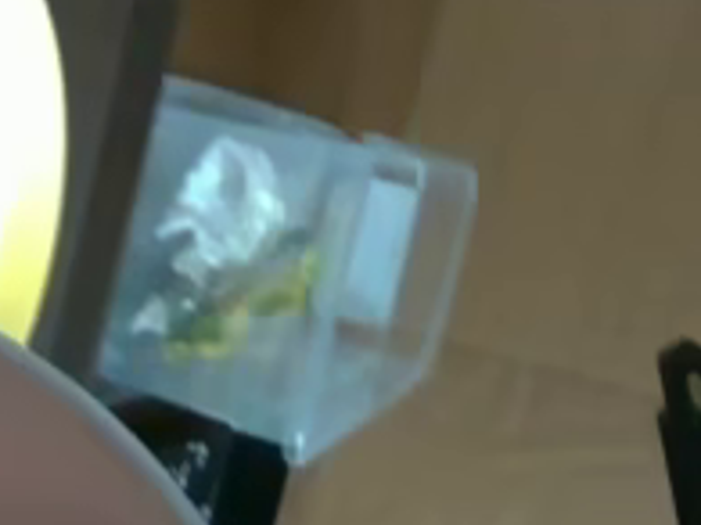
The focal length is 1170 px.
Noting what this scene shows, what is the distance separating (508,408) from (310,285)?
420 mm

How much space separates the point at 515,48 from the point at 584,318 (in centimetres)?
22.6

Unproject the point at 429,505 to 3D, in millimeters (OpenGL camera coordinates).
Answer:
(68, -211, -1001)

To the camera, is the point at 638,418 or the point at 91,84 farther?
the point at 638,418

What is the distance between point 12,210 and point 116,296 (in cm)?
11.5

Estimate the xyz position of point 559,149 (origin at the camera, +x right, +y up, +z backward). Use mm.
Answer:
(169, 90, -971)

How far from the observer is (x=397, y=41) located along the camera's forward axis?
877 mm

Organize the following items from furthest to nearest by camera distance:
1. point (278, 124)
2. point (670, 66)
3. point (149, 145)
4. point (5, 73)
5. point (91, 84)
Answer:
point (670, 66) → point (278, 124) → point (149, 145) → point (91, 84) → point (5, 73)

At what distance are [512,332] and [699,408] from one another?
526mm

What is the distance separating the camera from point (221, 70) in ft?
1.829

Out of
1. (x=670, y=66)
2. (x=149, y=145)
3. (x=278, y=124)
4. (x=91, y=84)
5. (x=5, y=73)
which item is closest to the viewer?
(x=5, y=73)

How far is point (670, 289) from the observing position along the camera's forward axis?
3.113 feet

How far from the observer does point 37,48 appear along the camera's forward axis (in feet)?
1.146

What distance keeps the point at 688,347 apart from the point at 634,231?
50.9 cm

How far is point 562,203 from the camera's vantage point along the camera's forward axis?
971mm

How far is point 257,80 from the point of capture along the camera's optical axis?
61.0 centimetres

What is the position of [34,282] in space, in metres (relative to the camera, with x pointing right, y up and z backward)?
(-0.104, -0.007, -0.382)

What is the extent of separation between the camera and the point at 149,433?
1.765 feet

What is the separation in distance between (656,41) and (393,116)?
21.8 centimetres

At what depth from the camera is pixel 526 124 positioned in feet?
3.208

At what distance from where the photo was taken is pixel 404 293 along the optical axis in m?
0.735

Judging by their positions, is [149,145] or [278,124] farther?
[278,124]

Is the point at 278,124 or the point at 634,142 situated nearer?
the point at 278,124
